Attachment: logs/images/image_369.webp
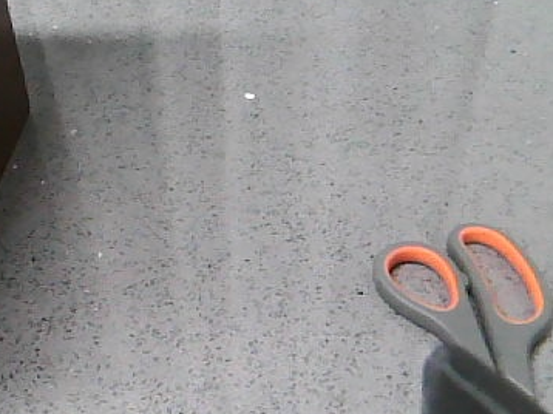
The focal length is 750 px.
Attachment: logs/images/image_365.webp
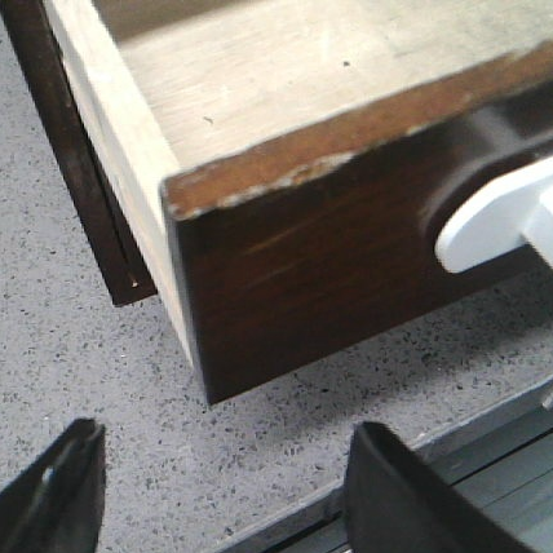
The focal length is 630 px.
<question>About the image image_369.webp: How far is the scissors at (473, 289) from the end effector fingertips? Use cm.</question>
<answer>27.5 cm</answer>
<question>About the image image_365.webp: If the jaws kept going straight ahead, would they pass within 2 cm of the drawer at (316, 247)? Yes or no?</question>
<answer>no</answer>
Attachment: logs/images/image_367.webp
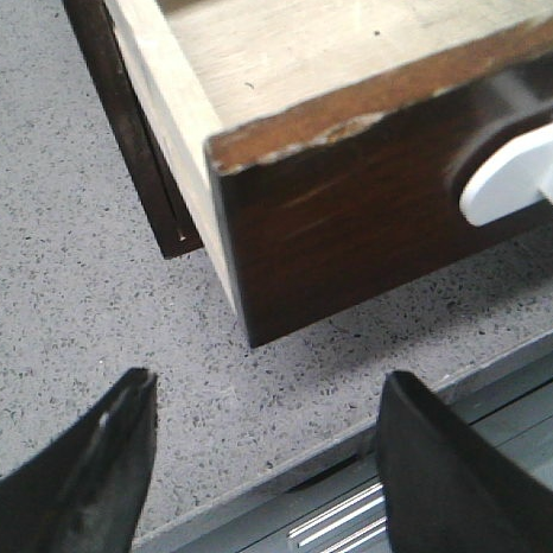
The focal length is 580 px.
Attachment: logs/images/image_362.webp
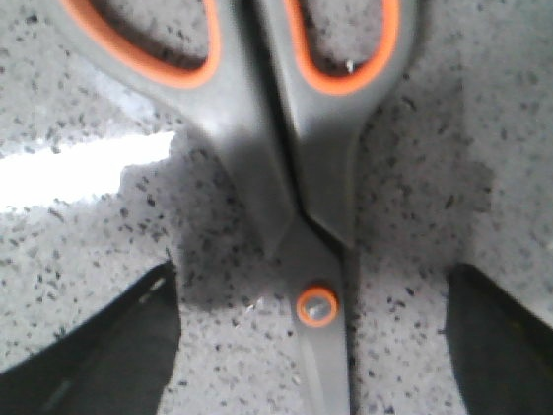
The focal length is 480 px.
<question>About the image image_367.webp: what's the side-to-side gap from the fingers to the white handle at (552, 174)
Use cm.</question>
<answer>right: 6.7 cm</answer>
